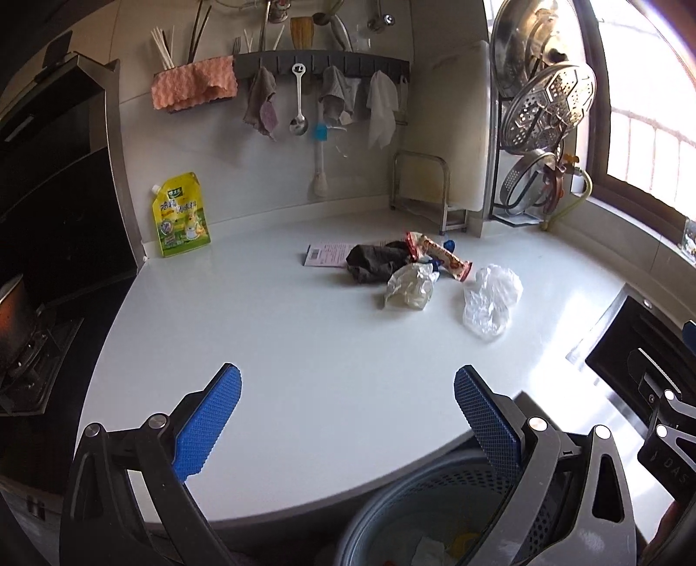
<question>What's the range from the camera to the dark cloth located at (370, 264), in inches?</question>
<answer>Roughly 15.0 inches.</answer>
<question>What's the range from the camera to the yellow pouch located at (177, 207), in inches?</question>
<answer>Roughly 19.6 inches.</answer>
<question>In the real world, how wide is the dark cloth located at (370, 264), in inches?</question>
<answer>Roughly 2.1 inches.</answer>
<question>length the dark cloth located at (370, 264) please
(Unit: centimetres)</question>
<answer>Roughly 9.1 centimetres.</answer>
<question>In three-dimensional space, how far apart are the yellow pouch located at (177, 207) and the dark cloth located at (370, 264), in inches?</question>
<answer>Roughly 18.3 inches.</answer>
